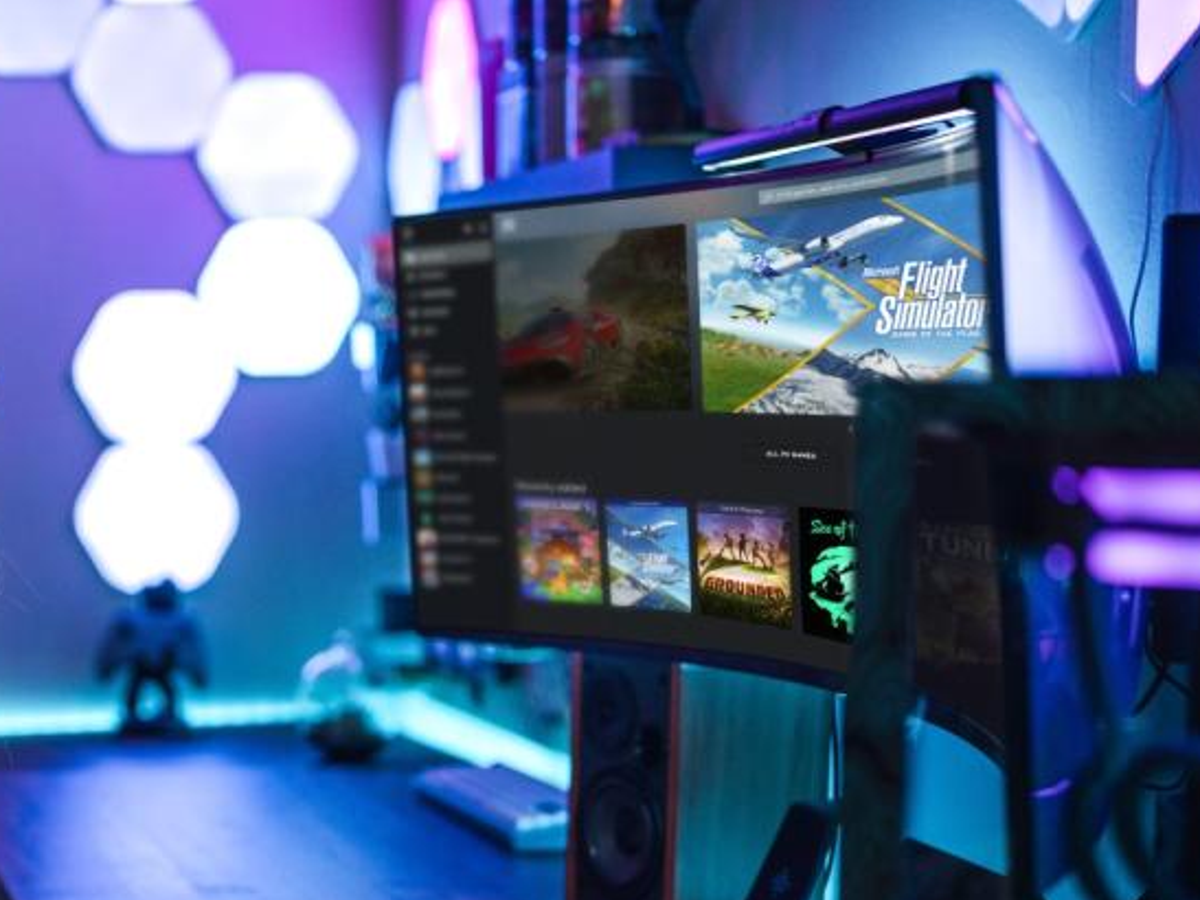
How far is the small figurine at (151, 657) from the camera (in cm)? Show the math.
Edge pixels: (153, 582), (152, 736)
Actual size ≈ 20.0 cm
Size in pixels = √((153 − 152)² + (736 − 582)²) = 154 px
Focal length ≈ 2190 px
Distance = focal length × actual size ÷ size in pixels = 2190 × 20.0 ÷ 154 = 284.4 cm
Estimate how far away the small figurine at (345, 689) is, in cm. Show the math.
Edge pixels: (333, 637), (363, 764)
Actual size ≈ 15.8 cm
Size in pixels = √((363 − 333)² + (764 − 637)²) = 130 px
Distance = focal length × actual size ÷ size in pixels = 2190 × 15.8 ÷ 130 = 266.2 cm
